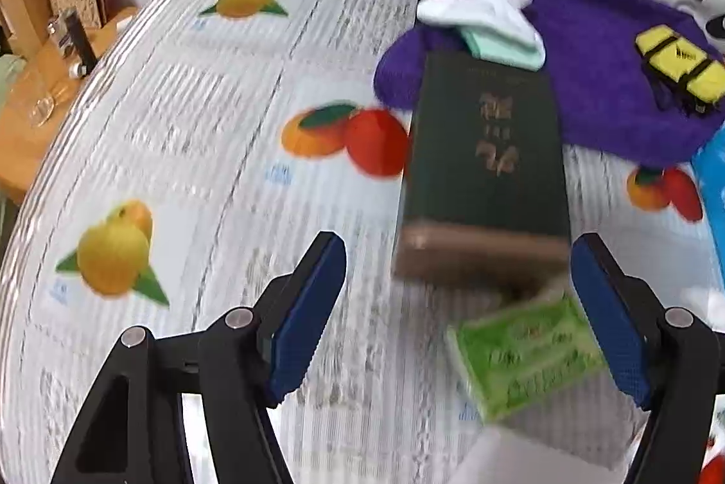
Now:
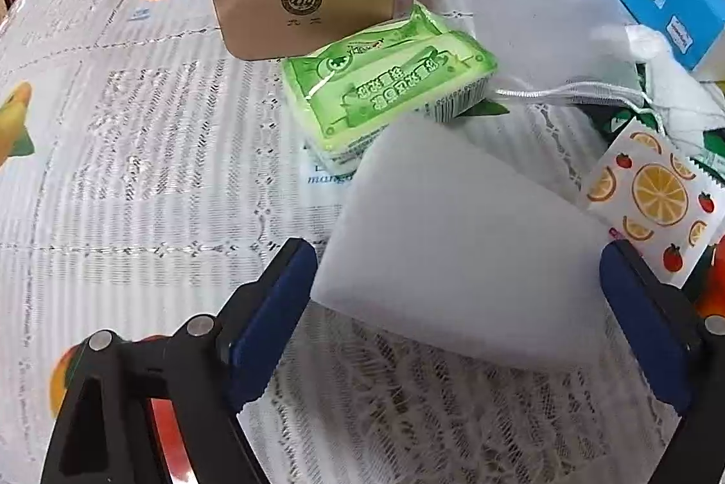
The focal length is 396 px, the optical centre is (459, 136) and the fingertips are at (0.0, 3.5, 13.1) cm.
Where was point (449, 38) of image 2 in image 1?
[586, 334]
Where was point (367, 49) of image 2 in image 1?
[527, 337]
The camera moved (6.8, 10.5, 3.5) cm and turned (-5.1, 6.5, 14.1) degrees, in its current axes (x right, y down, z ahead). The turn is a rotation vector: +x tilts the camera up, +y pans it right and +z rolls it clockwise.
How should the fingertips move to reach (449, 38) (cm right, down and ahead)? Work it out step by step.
In image 1: (586, 334)
Lens distortion: too large to triangulate
Depth ≈ 15.0 cm
Right of the camera = (x − centre x) × depth ÷ focal length = (449 − 459) × 15.0 ÷ 396 = -0.4 cm
Down from the camera = (y − centre y) × depth ÷ focal length = (38 − 136) × 15.0 ÷ 396 = -3.7 cm
Offset = (right, down, depth) − fingertips = (-0.4, -3.7, 15.0) − (0.0, 3.5, 13.1) = (-0.4, -7.2, 1.9) cm
Would closing now pinch that exact spot? no
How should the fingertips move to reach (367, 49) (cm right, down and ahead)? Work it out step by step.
In image 1: (527, 337)
Lens distortion: too large to triangulate
Depth ≈ 14.0 cm
Right of the camera ≈ -3.4 cm
Down from the camera ≈ -3.2 cm
Offset = (right, down, depth) − fingertips = (-3.4, -3.2, 14.0) − (0.0, 3.5, 13.1) = (-3.4, -6.7, 0.9) cm
Would closing now pinch that exact spot? no
